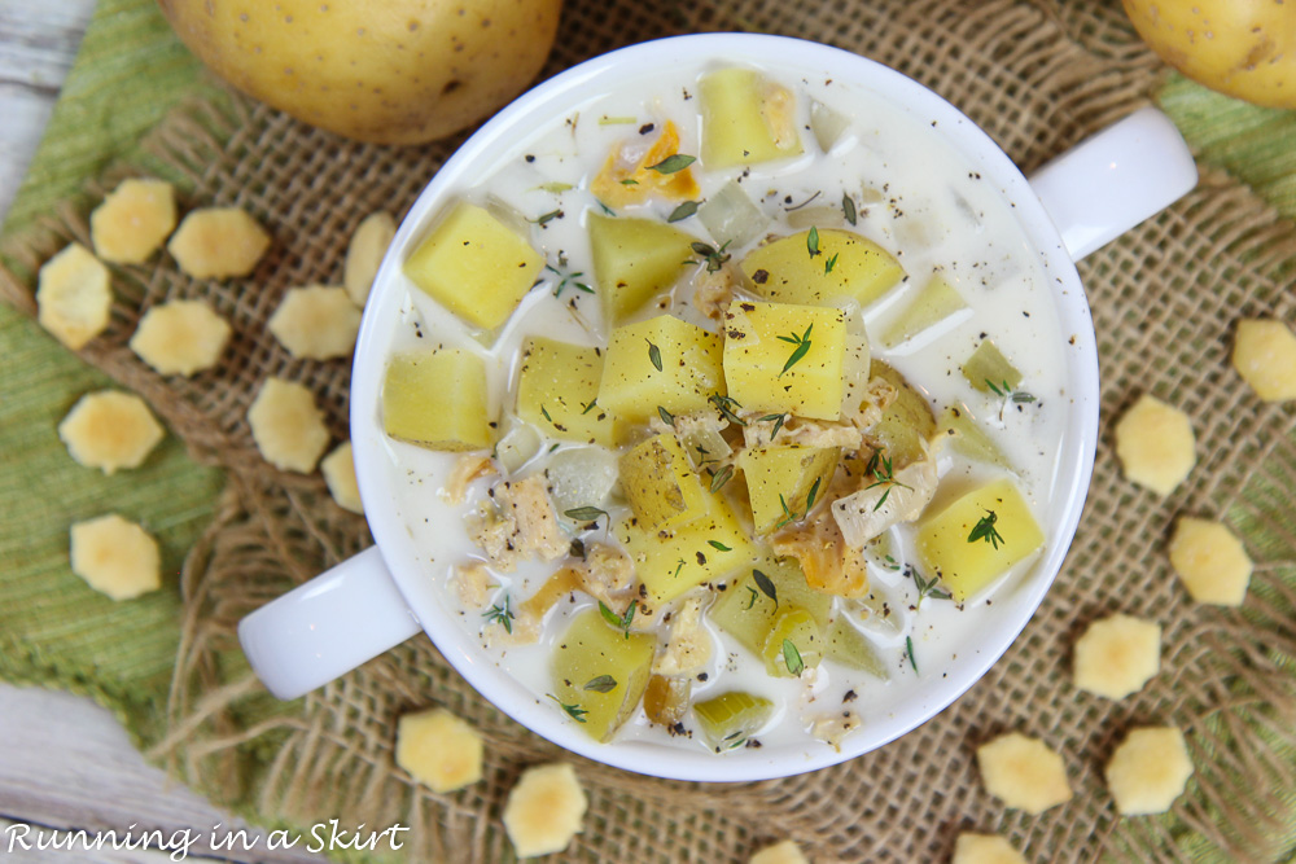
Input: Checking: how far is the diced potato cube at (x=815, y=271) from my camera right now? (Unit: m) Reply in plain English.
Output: Seen from the camera, the diced potato cube at (x=815, y=271) lies at a depth of 0.210 m.
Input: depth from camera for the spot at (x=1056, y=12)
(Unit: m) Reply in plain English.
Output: From where the picture was taken, the spot at (x=1056, y=12) is about 0.274 m away.
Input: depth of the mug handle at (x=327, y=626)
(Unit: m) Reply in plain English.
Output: Seen from the camera, the mug handle at (x=327, y=626) lies at a depth of 0.226 m.
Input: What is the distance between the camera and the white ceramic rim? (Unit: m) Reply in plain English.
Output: Judging by eye, the white ceramic rim is 0.220 m from the camera.
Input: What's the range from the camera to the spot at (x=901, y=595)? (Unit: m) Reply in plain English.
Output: The spot at (x=901, y=595) appears at a camera distance of 0.224 m.
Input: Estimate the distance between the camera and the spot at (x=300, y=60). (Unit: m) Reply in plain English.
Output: Seen from the camera, the spot at (x=300, y=60) lies at a depth of 0.236 m.
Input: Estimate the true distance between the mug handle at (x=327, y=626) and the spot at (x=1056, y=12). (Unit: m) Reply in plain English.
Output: The actual distance between the mug handle at (x=327, y=626) and the spot at (x=1056, y=12) is close to 0.184 m.
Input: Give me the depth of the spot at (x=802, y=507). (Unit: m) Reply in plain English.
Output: The distance between the camera and the spot at (x=802, y=507) comes out to 0.212 m.
